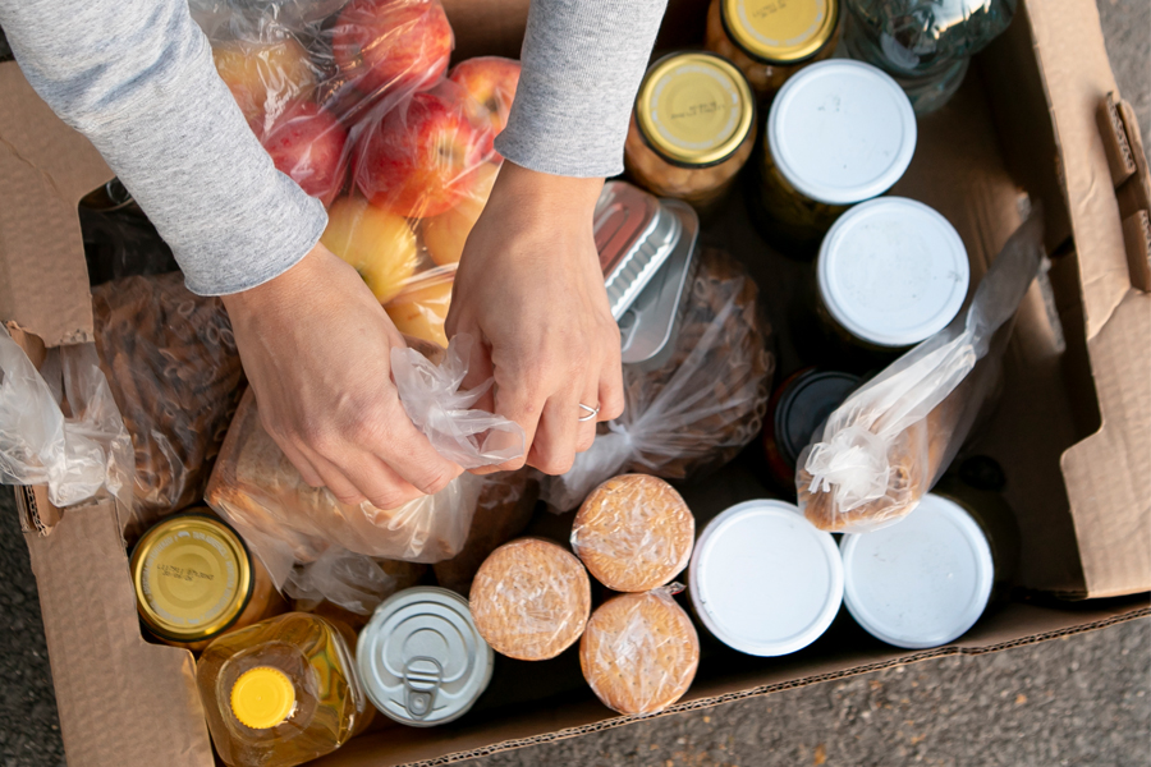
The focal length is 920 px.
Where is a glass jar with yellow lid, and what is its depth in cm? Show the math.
Position in the image: (691, 128)
Endpoints: (675, 197), (707, 54)
Apparent span = √((707 - 675)² + (197 - 54)²) = 147 px
True span ≈ 8.4 cm
Depth = focal length × true span / apparent span = 920 × 8.4 / 147 = 52.6 cm
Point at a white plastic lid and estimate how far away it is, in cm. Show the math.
Position in the image: (920, 575)
Endpoints: (852, 615), (986, 538)
Apparent span = √((986 - 852)² + (615 - 538)²) = 155 px
True span ≈ 8.5 cm
Depth = focal length × true span / apparent span = 920 × 8.5 / 155 = 50.5 cm
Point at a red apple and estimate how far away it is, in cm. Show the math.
Position in the image: (421, 155)
Endpoints: (370, 200), (466, 114)
Apparent span = √((466 - 370)² + (200 - 114)²) = 129 px
True span ≈ 7.2 cm
Depth = focal length × true span / apparent span = 920 × 7.2 / 129 = 51.3 cm
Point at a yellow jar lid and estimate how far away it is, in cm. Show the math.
Position in the image: (191, 577)
Endpoints: (180, 641), (200, 514)
Apparent span = √((200 - 180)² + (641 - 514)²) = 129 px
True span ≈ 6.9 cm
Depth = focal length × true span / apparent span = 920 × 6.9 / 129 = 49.2 cm
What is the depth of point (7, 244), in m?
0.468
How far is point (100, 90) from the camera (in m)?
0.332
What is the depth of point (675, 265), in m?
0.546
